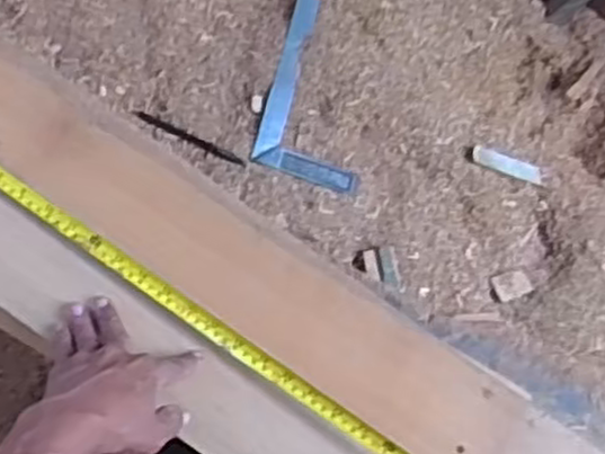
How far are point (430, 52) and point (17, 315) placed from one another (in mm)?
626

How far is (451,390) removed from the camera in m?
0.729

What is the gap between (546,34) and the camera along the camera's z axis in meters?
1.157

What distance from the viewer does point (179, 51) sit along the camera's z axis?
38.85 inches

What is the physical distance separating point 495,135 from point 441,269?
191 millimetres

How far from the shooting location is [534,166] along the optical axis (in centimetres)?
110.7

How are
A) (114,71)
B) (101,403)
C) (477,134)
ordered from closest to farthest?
(101,403)
(114,71)
(477,134)

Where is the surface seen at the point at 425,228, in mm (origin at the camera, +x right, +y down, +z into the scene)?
(151, 2, 1051)

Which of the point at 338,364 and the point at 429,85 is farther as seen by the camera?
the point at 429,85

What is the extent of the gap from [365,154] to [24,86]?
439mm

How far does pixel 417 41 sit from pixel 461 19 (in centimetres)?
10.2

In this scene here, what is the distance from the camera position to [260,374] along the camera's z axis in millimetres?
697

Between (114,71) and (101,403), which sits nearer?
(101,403)

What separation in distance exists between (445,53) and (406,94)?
10.4 centimetres

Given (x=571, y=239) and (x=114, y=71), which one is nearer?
(x=114, y=71)

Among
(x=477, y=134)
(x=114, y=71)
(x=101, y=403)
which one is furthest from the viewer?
(x=477, y=134)

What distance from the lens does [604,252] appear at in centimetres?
111.5

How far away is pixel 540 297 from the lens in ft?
3.590

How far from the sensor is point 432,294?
1.006m

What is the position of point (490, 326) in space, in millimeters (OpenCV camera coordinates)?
(232, 124, 1057)

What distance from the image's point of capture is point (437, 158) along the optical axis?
3.419 feet

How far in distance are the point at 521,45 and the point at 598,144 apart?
17.3cm

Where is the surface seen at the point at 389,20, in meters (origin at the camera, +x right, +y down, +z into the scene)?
(0.103, -0.248, 1.025)
